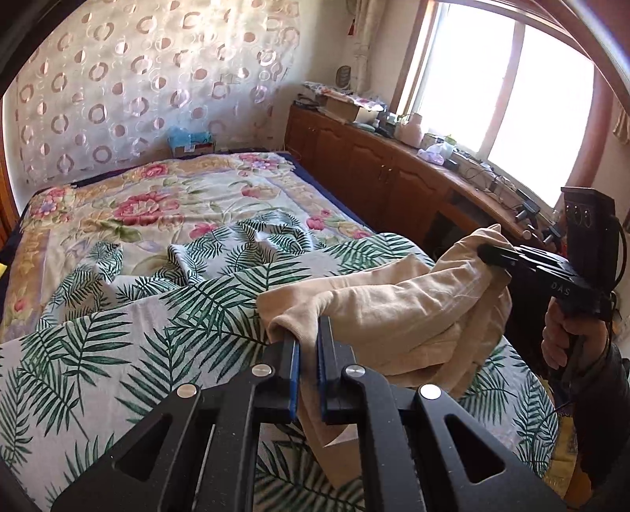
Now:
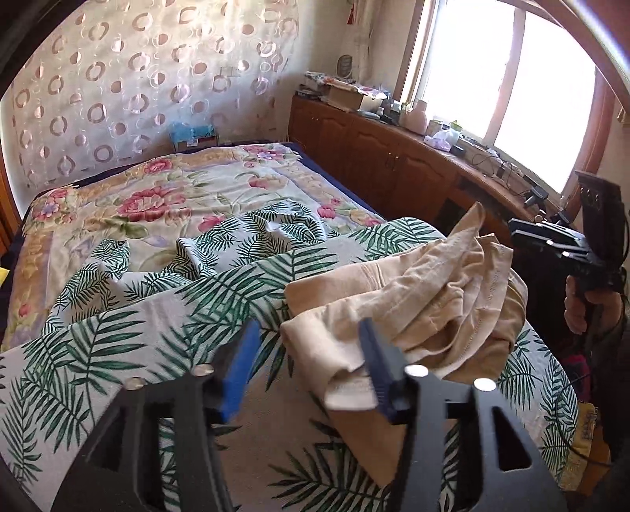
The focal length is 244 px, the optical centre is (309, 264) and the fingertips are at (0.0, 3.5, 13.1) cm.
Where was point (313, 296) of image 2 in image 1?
[280, 307]
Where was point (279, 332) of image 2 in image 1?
[249, 338]
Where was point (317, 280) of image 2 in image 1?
[285, 292]
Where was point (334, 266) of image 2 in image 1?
[306, 279]
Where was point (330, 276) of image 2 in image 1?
[297, 289]
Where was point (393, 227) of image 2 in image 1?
[371, 242]
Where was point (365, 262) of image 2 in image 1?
[336, 276]
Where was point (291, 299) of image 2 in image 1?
[262, 309]
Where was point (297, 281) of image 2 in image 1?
[267, 292]
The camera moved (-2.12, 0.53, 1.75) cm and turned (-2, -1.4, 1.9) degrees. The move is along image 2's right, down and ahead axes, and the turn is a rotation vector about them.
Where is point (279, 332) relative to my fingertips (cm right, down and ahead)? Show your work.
Same point in image 1: (249, 338)
Lens distortion: too large to triangulate
Depth by eye: about 18.3 cm
Right of the camera: about -2.3 cm
Down from the camera: about 5.3 cm
Offset = (right, down, depth) - fingertips = (-2.3, 5.3, 18.3) - (0.0, 3.5, 13.1) = (-2.3, 1.8, 5.2) cm
Between the fingers? no
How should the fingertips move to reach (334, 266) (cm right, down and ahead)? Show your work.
Same point in image 1: (306, 279)
Lens distortion: small
Corrected for the turn = (306, 279) rotated by (2, 1.4, -1.9) degrees = (312, 270)
Shift in x = 312 - 334 = -22 px
Pixels from centre = 312 - 309 = 3 px
Depth = (focal length * move right - pixels from centre * move ahead) / shift = (244 * (-2.12) - 3 * 1.75) / (-22) = (-517.28 - 5.25) / (-22) = -522.53 / (-22) = 23.8 cm
Right of the camera = (x - centre x) * depth / focal length = (334 - 309) * 23.8 / 244 = 2.4 cm
Down from the camera = (y - centre y) * depth / focal length = (266 - 264) * 23.8 / 244 = 0.2 cm
Offset = (right, down, depth) - fingertips = (2.4, 0.2, 23.8) - (0.0, 3.5, 13.1) = (2.4, -3.3, 10.7) cm
Between the fingers? no
